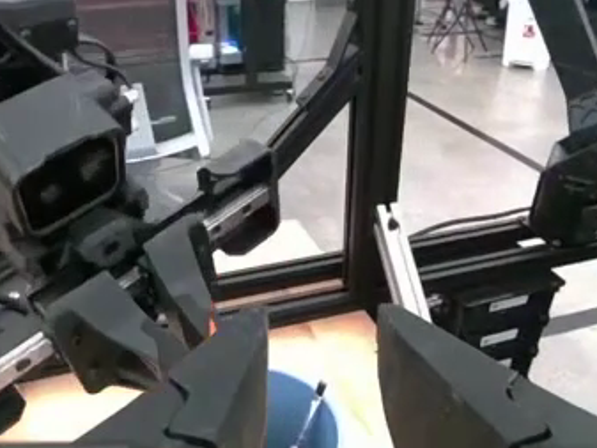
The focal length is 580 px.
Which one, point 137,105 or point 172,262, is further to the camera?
point 137,105

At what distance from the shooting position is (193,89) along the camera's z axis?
85.44 inches

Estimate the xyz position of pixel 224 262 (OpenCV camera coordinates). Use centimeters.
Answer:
(-7.8, 4.1, 59.0)

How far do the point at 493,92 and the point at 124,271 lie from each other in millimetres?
4194

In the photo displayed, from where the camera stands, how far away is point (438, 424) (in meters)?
0.076

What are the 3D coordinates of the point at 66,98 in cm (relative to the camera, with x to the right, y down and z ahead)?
(-8.6, -4.6, 20.9)

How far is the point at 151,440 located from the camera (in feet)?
0.194

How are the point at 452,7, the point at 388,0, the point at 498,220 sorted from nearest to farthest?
the point at 388,0 → the point at 498,220 → the point at 452,7

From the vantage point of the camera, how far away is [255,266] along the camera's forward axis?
557mm

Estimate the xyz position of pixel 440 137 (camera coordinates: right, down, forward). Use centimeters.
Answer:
(82.1, -50.4, 339.8)

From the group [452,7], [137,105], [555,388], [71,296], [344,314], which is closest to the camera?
[71,296]

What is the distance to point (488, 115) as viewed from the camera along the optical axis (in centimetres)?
365.4

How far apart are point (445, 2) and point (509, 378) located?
18.789ft

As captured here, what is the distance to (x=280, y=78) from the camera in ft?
12.865

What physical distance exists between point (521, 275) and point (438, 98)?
354.9 centimetres

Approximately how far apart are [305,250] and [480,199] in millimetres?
2255

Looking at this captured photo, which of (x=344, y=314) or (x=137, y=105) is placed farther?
(x=137, y=105)

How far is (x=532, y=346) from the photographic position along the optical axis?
0.630 m

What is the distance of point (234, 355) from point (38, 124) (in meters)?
0.155

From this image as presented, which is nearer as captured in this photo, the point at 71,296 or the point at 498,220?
the point at 71,296

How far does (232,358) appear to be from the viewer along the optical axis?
3.20 inches

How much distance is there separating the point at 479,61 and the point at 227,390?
16.882 ft

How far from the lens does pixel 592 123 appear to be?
0.553m
